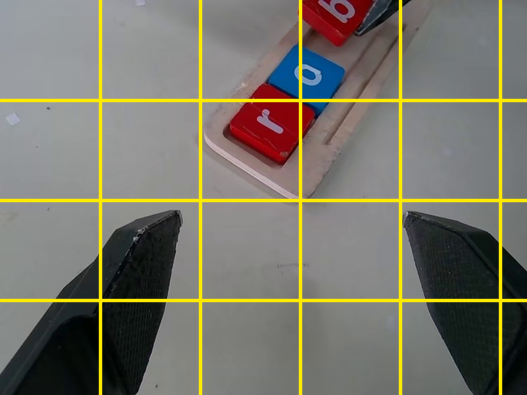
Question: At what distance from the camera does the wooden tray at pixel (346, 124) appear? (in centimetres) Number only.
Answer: 15.8

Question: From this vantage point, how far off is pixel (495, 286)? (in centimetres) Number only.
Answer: 6.2

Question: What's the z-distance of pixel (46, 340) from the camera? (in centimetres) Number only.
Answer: 5.2

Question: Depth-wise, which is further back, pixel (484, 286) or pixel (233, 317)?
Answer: pixel (233, 317)

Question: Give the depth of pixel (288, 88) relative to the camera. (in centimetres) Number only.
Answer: 15.7

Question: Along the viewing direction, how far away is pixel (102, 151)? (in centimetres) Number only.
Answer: 14.1

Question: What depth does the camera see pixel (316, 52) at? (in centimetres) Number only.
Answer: 17.5

